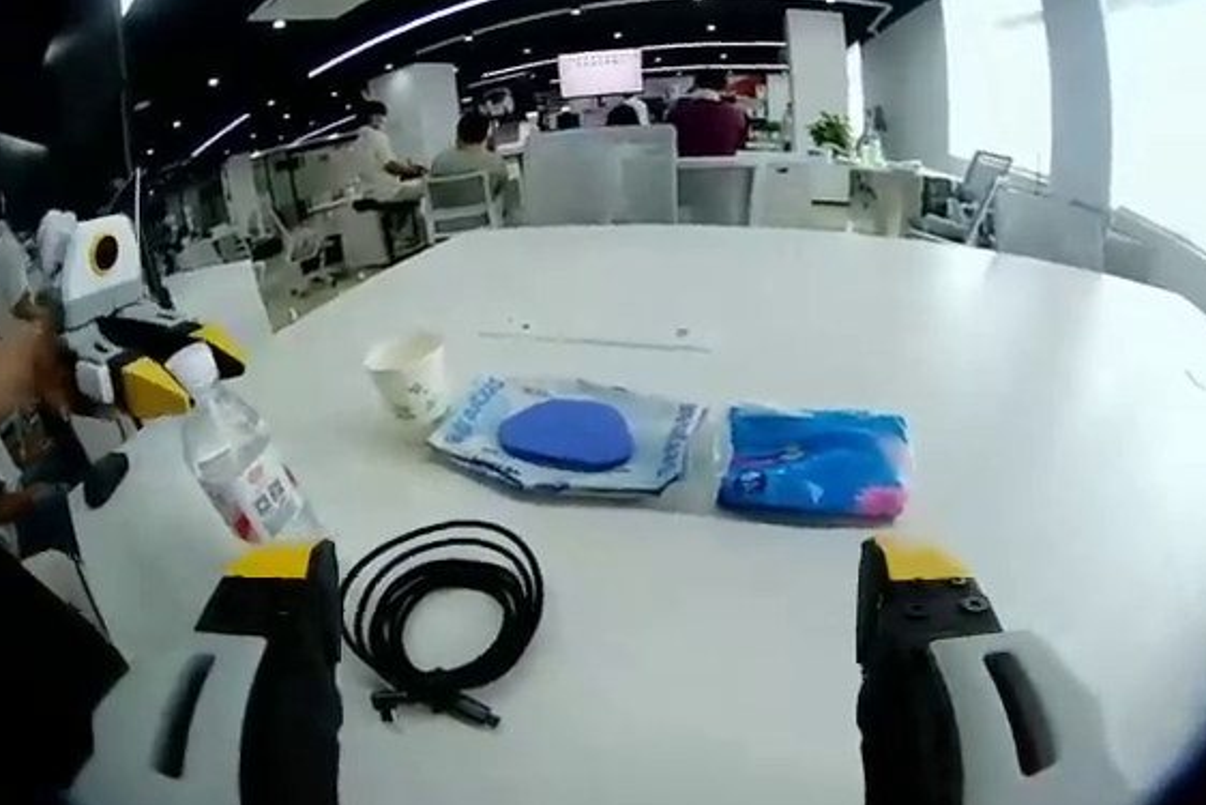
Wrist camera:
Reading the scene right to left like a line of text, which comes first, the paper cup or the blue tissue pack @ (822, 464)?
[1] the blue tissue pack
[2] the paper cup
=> [1] the blue tissue pack
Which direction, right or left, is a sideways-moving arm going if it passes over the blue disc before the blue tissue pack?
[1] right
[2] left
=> [1] right
